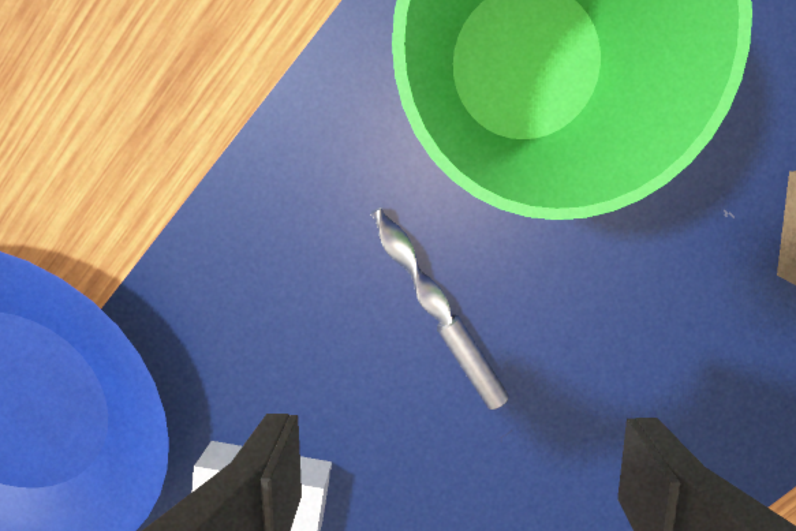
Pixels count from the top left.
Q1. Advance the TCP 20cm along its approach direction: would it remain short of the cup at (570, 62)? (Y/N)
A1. N

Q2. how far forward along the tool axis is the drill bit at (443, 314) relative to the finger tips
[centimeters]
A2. around 9.8cm

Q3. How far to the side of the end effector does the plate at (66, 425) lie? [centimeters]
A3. left by 17.2cm

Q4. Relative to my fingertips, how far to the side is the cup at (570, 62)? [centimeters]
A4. right by 4.5cm

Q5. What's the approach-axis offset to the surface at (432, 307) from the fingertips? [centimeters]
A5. around 9.9cm

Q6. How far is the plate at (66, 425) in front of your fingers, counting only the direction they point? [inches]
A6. around 4.3in

